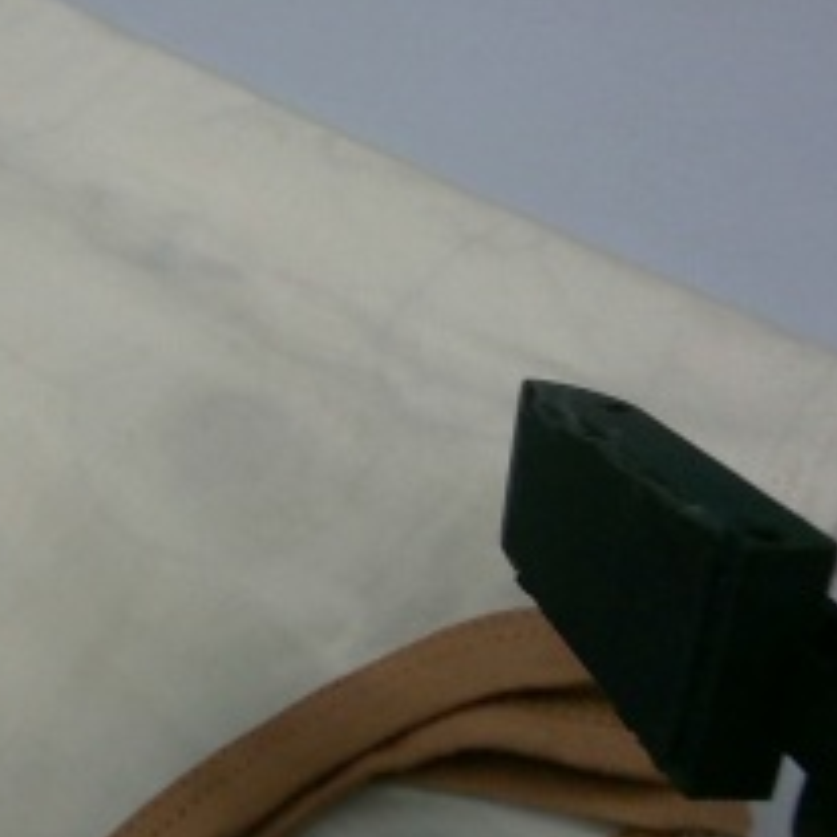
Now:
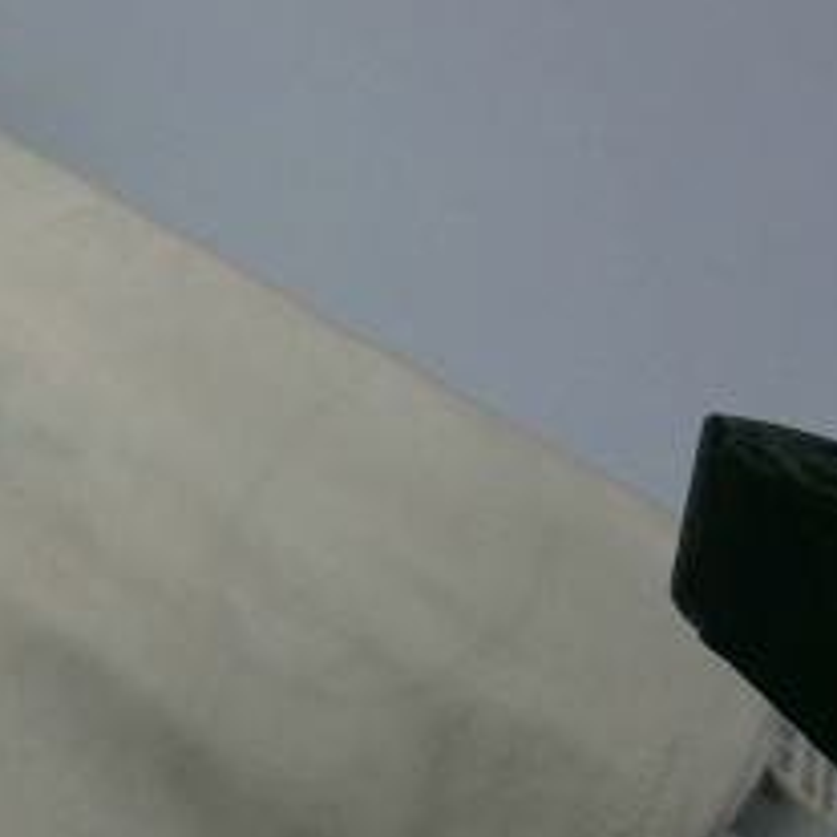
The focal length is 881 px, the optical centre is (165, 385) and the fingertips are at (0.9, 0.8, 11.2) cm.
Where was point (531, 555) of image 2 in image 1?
[654, 353]
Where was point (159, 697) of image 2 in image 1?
[334, 431]
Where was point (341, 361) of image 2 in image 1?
[475, 217]
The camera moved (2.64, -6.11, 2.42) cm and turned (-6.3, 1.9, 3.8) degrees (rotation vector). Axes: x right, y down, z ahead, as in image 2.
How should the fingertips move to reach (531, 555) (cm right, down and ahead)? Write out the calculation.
Same point in image 1: (654, 353)
Lens distortion: small
With the camera's turn undone = (654, 353) rotated by (6.3, -1.9, -3.8) degrees = (616, 225)
Disparity in y = 225 - 555 = -330 px
Pixels from centre = 225 - 385 = -160 px
Depth = (focal length * move down - pixels from centre * move ahead) / disparity = (881 * (-6.11) - (-160) * 2.42) / (-330) = (-5382.91 - (-387.2)) / (-330) = -4995.71 / (-330) = 15.1 cm
Right of the camera = (x - centre x) * depth / focal length = (531 - 165) * 15.1 / 881 = 6.3 cm
Down from the camera = (y - centre y) * depth / focal length = (555 - 385) * 15.1 / 881 = 2.9 cm
From the fingertips = (right, down, depth) - fingertips = (6.3, 2.9, 15.1) - (0.9, 0.8, 11.2) = (5.4, 2.1, 3.9) cm
Between the fingers? no
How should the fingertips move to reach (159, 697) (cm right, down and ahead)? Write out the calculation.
Same point in image 1: (334, 431)
Lens distortion: small
With the camera's turn undone = (334, 431) rotated by (6.3, -1.9, -3.8) degrees = (303, 324)
Disparity in y = 324 - 697 = -373 px
Pixels from centre = 324 - 385 = -61 px
Depth = (focal length * move down - pixels from centre * move ahead) / disparity = (881 * (-6.11) - (-61) * 2.42) / (-373) = (-5382.91 - (-147.62)) / (-373) = -5235.29 / (-373) = 14.0 cm
Right of the camera = (x - centre x) * depth / focal length = (159 - 165) * 14.0 / 881 = -0.1 cm
Down from the camera = (y - centre y) * depth / focal length = (697 - 385) * 14.0 / 881 = 5.0 cm
From the fingertips = (right, down, depth) - fingertips = (-0.1, 5.0, 14.0) - (0.9, 0.8, 11.2) = (-1.0, 4.2, 2.8) cm
Between the fingers? no
